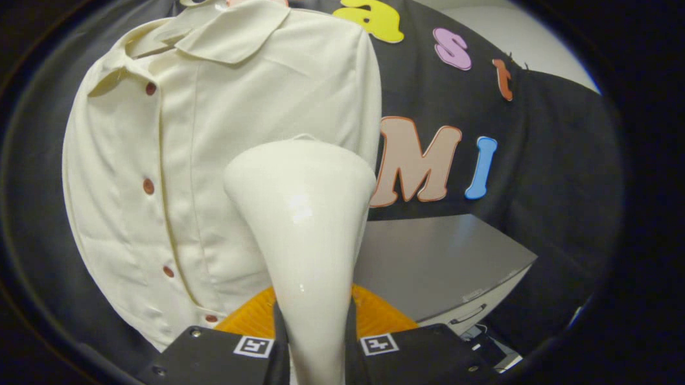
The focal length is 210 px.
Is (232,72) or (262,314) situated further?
(232,72)

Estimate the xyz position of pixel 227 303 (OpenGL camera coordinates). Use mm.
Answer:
(-120, -138, -173)

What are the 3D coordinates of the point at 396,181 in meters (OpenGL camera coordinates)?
(0.164, 0.040, -0.632)

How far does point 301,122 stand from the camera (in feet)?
0.509

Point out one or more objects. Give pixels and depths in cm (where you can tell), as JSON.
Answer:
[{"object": "cream shirt", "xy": [191, 151], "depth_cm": 13.5}, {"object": "dark booth wall", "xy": [554, 170]}, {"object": "cream garment steamer", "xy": [304, 242], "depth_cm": 10.8}, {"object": "flat collar", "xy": [230, 34]}]

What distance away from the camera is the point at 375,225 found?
50.2 centimetres

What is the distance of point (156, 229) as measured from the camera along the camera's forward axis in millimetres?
136

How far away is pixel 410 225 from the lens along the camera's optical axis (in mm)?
522

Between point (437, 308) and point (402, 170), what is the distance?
0.465 metres

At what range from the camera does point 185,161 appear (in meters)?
0.135

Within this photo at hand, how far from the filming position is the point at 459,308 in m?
0.245

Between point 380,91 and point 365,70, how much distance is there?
0.113 feet

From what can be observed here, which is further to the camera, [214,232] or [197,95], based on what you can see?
[214,232]

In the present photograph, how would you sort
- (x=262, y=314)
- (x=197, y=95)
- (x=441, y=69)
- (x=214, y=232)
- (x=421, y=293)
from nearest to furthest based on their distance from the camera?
(x=262, y=314) → (x=197, y=95) → (x=214, y=232) → (x=421, y=293) → (x=441, y=69)

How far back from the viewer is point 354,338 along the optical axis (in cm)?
7.1

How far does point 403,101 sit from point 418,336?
63.0cm

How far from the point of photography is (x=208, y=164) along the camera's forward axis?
0.467 ft

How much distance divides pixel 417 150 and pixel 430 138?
69 mm
